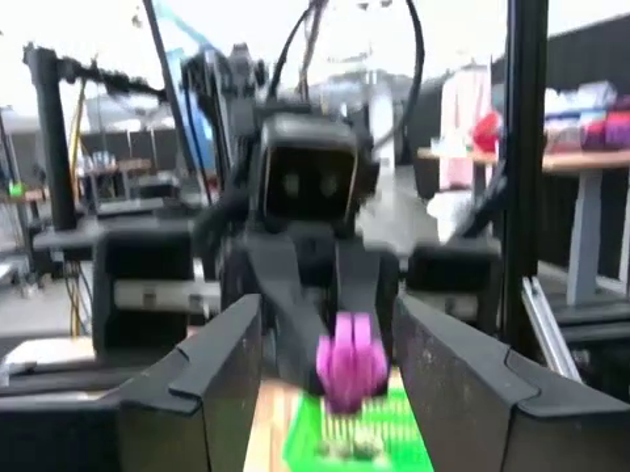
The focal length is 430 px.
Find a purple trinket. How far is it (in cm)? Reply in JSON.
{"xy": [349, 370], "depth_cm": 12.0}
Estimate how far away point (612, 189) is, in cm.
216.3
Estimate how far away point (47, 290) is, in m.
3.699
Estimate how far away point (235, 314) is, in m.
0.093
